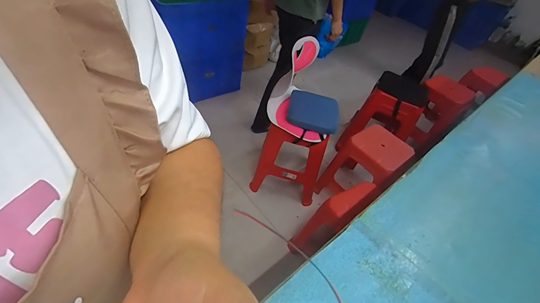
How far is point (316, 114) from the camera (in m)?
1.262
